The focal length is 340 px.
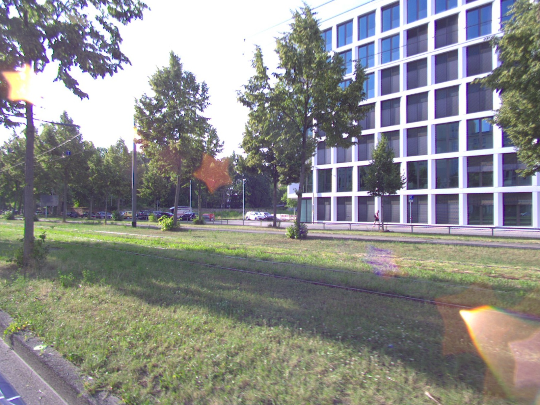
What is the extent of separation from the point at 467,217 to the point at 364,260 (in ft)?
91.4

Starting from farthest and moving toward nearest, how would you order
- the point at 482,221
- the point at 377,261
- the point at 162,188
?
the point at 162,188
the point at 482,221
the point at 377,261

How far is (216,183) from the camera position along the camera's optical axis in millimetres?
36346

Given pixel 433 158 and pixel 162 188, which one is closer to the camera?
pixel 433 158

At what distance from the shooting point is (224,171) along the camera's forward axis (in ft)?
121

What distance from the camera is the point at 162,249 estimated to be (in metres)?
11.9

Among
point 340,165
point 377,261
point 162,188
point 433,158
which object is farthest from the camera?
point 162,188

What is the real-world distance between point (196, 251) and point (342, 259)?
4.99 metres

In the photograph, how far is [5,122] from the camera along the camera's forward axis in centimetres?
1498

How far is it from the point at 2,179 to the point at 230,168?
36.9m

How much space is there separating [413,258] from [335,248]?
3.05m

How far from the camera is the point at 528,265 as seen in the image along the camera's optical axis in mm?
8720

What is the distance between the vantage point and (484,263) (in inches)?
361

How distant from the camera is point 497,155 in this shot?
3108 cm

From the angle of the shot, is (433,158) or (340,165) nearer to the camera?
(433,158)

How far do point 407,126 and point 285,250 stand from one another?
29077mm

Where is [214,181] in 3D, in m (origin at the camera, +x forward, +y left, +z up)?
(35.85, 6.02, 2.22)

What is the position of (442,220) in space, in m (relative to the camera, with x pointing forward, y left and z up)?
(34.00, -16.87, -1.72)

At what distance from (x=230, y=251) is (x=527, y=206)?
29780 millimetres

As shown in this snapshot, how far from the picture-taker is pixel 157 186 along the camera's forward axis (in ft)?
138

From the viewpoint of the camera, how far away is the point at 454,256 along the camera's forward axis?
10.4 meters

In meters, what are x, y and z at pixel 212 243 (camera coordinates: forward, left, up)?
(14.58, 2.53, -1.74)

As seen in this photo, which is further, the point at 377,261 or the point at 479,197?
the point at 479,197
